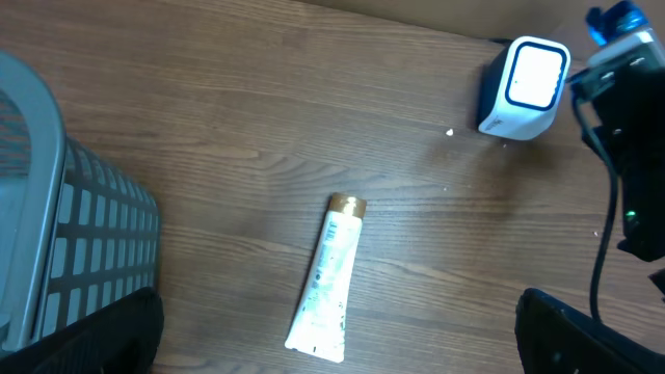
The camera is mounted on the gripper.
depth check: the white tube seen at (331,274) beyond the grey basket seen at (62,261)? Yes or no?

Yes

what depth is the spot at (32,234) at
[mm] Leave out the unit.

181

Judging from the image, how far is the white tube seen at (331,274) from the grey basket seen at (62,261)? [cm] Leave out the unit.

28.2

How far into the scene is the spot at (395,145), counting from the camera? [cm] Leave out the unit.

50.6

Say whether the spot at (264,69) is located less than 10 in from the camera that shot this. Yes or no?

No

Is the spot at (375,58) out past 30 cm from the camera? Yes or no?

Yes

